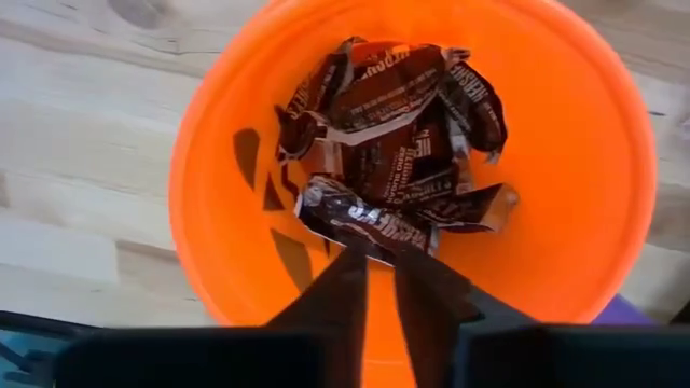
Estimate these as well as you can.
Point 659,166 or point 329,304: which one is nearer the camera? -> Point 329,304
Point 90,42 or point 86,271: which one is nearer the camera? -> Point 90,42
Point 90,17 or point 636,272: which one is nearer the camera? -> Point 90,17
